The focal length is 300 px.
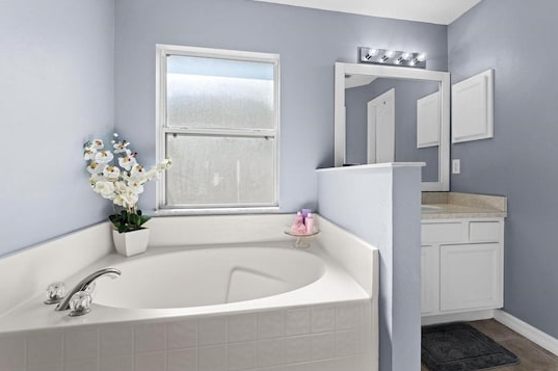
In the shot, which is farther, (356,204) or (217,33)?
(217,33)

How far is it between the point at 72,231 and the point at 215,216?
801 mm

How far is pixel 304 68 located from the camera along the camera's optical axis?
221 cm

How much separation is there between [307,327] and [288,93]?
1.62 metres

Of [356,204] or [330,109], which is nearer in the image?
[356,204]

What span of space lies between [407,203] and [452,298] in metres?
1.24

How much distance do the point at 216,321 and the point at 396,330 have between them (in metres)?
0.68

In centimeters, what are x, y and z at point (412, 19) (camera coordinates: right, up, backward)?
(110, 137, -233)

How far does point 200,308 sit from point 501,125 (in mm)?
2191

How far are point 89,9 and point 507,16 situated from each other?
2613 millimetres

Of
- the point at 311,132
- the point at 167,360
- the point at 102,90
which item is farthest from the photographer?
the point at 311,132

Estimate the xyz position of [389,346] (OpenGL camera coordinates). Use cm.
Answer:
(43, -62, -117)

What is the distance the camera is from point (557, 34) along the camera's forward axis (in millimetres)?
1557

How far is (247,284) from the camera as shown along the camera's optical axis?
1.94m

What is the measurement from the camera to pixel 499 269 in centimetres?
199

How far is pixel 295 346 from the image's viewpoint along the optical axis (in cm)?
110

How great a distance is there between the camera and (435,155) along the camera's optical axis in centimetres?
246

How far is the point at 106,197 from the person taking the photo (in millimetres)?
1832

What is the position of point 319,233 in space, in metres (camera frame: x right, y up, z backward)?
(0.27, -0.31, -1.98)

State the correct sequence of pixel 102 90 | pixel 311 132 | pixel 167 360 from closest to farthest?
1. pixel 167 360
2. pixel 102 90
3. pixel 311 132

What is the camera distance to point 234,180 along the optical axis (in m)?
2.24

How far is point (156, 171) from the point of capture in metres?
1.89
